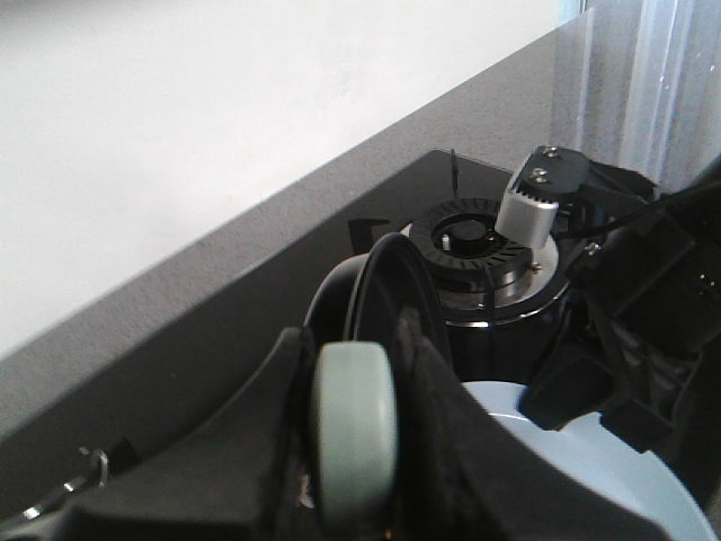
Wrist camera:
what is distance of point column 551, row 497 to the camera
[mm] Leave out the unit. 64
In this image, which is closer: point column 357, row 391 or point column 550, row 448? point column 357, row 391
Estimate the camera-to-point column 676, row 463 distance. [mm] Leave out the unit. 341
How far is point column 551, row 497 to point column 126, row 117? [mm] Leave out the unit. 542
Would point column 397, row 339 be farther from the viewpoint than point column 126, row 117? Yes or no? no
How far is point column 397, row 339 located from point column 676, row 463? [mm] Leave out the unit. 312
